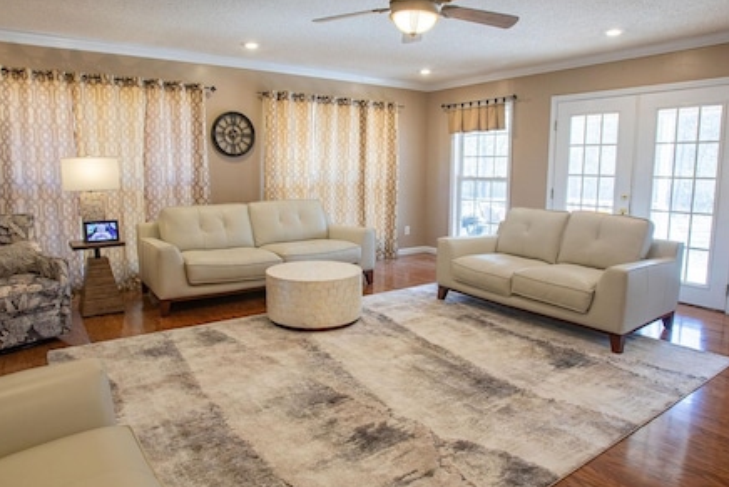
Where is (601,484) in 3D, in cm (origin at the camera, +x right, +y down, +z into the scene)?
(97, 99, 206)

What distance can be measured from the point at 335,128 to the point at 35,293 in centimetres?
387

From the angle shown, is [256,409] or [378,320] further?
[378,320]

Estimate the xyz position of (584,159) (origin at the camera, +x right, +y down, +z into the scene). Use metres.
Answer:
(2.37, -0.91, 5.35)

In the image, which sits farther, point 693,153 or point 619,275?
point 693,153

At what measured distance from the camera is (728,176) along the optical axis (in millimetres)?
4341

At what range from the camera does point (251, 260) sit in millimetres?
4482

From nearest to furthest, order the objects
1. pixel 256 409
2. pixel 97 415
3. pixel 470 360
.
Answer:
pixel 97 415 < pixel 256 409 < pixel 470 360

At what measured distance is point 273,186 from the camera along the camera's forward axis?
5.77 metres

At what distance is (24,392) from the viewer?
57.4 inches

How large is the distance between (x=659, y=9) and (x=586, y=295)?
2.15 m

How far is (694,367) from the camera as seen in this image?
10.6 feet

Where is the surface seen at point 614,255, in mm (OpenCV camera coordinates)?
(1961, 89, 3914)

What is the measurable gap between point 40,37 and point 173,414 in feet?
12.4

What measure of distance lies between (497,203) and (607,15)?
9.43 feet

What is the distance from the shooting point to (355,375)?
118 inches

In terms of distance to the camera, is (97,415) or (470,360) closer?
(97,415)

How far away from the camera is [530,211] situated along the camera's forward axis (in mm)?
4636

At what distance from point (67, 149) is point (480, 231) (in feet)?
16.0

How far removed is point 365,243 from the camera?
5280 millimetres

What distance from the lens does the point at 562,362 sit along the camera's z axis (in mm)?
3263

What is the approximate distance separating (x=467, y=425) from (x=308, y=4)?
2.96m

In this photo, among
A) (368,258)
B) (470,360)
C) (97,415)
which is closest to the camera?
(97,415)
